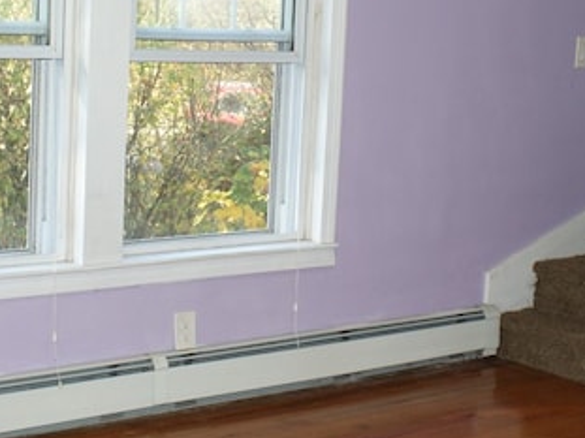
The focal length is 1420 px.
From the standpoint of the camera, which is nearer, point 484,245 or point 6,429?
point 6,429

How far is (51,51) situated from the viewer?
4.19 meters

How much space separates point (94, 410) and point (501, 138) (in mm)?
1944

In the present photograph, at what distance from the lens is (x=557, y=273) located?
5.42 m

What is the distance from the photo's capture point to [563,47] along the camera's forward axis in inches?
216

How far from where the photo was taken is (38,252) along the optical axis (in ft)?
14.2

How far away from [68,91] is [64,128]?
11cm

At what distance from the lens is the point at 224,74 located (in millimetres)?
4646

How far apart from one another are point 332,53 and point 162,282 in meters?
0.97

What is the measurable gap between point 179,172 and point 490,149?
1323 mm

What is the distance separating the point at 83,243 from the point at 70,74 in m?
0.51

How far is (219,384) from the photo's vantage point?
4.59m

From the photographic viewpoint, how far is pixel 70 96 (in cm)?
423

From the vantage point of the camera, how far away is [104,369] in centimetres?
434

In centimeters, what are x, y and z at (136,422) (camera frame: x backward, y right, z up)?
(-439, -48, -62)

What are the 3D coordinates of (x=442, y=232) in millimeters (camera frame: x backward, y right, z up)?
(-5236, 555, -49)

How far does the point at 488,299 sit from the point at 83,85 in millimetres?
1952

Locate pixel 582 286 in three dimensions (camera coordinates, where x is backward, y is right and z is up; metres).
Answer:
(-5.34, 1.09, -0.26)

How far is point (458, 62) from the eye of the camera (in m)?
5.14

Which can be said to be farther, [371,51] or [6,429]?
[371,51]
